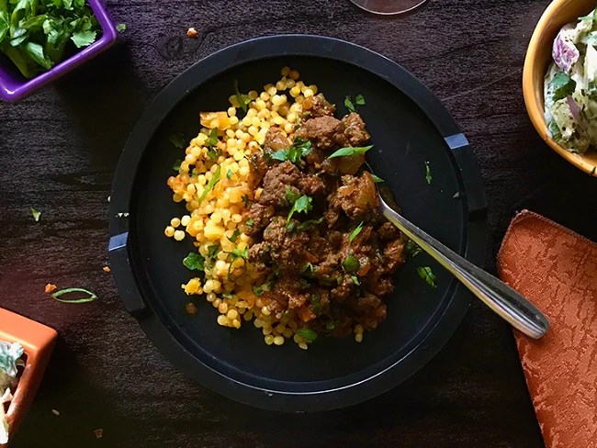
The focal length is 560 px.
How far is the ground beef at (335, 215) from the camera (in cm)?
38.5
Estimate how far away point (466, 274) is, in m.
0.392
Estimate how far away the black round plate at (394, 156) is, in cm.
41.6
